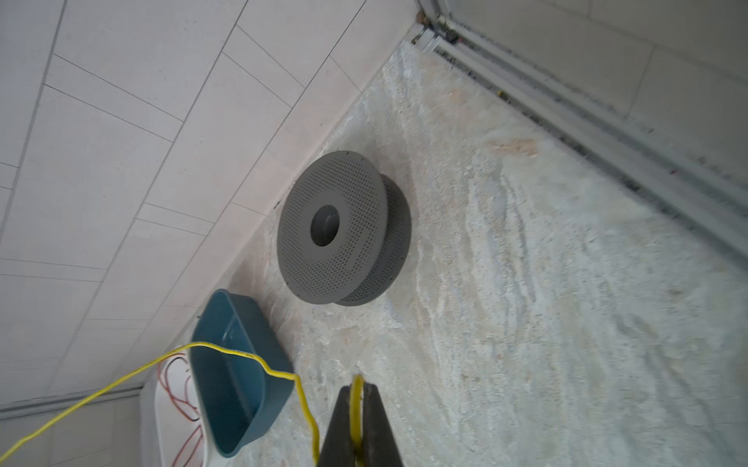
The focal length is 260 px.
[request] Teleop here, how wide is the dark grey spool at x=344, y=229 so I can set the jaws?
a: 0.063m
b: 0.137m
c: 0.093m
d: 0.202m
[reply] d: 0.202m
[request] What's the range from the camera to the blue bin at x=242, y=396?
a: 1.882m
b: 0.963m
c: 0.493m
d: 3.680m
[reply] c: 0.493m
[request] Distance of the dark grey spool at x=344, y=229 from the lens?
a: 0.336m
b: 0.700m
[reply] a: 0.336m
